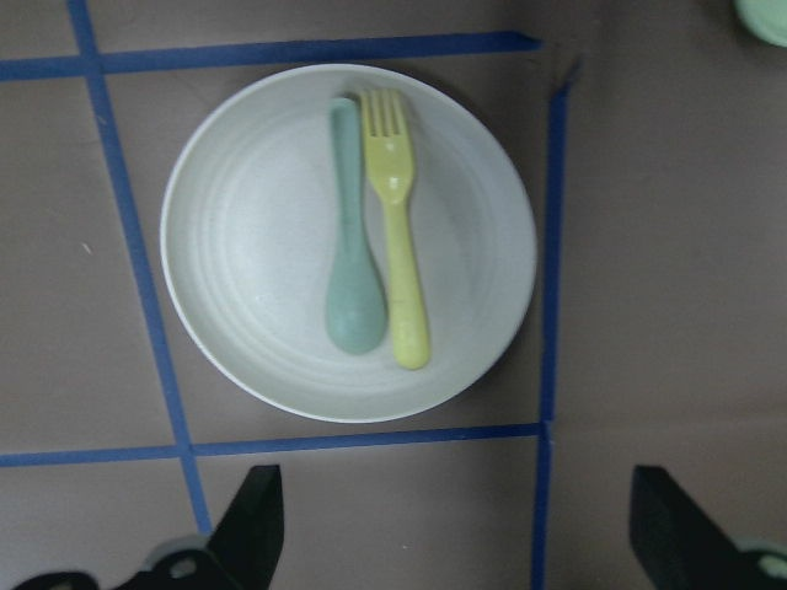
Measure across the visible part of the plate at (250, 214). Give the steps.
True span ≈ 20.3 cm
Edges: (161, 243), (535, 243)
Span in the image = 535 - 161 = 374 px
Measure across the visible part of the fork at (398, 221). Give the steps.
True span ≈ 15.6 cm
Edges: (379, 90), (419, 367)
Span in the image = √((419 - 379)² + (367 - 90)²) = 280 px
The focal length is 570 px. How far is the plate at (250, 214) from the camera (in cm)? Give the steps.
Distance from the camera = focal length · true span / span in the image = 570 · 20.3 / 374 = 30.9 cm
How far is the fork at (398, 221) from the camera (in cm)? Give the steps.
Distance from the camera = focal length · true span / span in the image = 570 · 15.6 / 280 = 31.8 cm
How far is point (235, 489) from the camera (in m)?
0.383
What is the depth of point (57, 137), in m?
0.297
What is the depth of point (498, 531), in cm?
40.7
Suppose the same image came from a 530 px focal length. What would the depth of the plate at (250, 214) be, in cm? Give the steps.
Distance from the camera = focal length · true span / span in the image = 530 · 20.3 / 374 = 28.8 cm
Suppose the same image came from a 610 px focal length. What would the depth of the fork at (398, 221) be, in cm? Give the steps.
Distance from the camera = focal length · true span / span in the image = 610 · 15.6 / 280 = 34.0 cm
